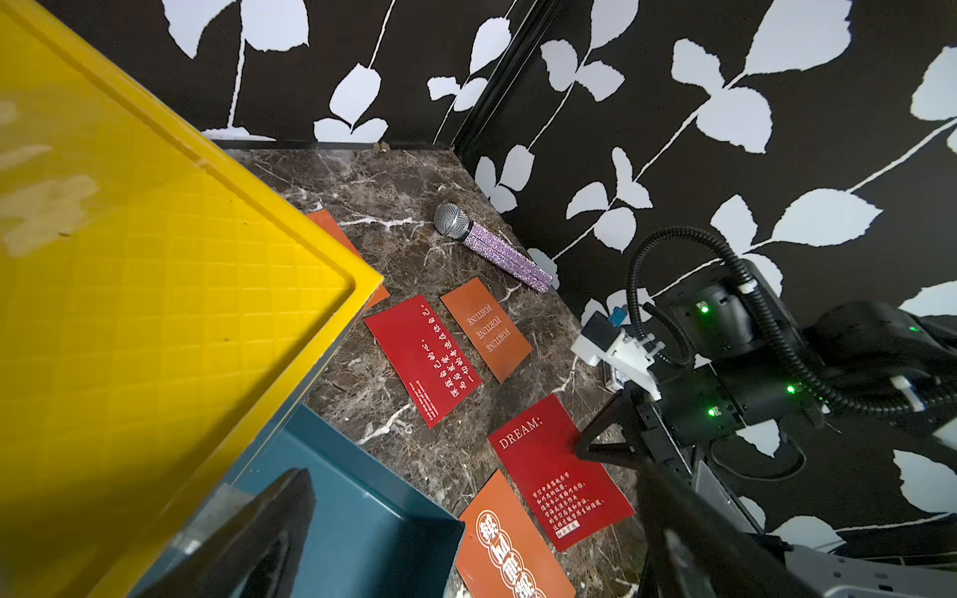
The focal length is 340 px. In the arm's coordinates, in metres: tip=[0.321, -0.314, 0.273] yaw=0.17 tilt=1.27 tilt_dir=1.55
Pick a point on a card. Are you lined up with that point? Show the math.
Card: pixel (573, 495)
Where the gripper would land, going straight down: (421, 504)
Error right in the picture ≈ 0.242 m
Error up in the picture ≈ 0.065 m
Picture right, in the arm's axes = (cos(yaw), sin(yaw)) = (cos(0.17), sin(0.17)) = (0.986, 0.169)
Picture up, in the arm's axes = (-sin(yaw), cos(yaw)) = (-0.169, 0.986)
Move = error right × picture right + error up × picture up = 0.242 × (0.986, 0.169) + 0.065 × (-0.169, 0.986) = (0.228, 0.105) m
Target = tip + move = (0.321, -0.314) + (0.228, 0.105) = (0.549, -0.209) m
Distance to move = √(0.228² + 0.105²) = 0.251 m
Lined up (within 0.02 m)? 0.251 ≥ 0.02, so no
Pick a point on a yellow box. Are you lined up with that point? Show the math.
Yellow box: pixel (181, 297)
Where the gripper would land, going straight down: (421, 504)
Error right in the picture ≈ -0.092 m
Error up in the picture ≈ 0.043 m
Picture right, in the arm's axes = (cos(yaw), sin(yaw)) = (cos(0.17), sin(0.17)) = (0.986, 0.169)
Picture up, in the arm's axes = (-sin(yaw), cos(yaw)) = (-0.169, 0.986)
Move = error right × picture right + error up × picture up = -0.092 × (0.986, 0.169) + 0.043 × (-0.169, 0.986) = (-0.098, 0.027) m
Target = tip + move = (0.321, -0.314) + (-0.098, 0.027) = (0.223, -0.287) m
Distance to move = √((-0.098)² + 0.027²) = 0.102 m
Lined up (within 0.02 m)? 0.102 ≥ 0.02, so no
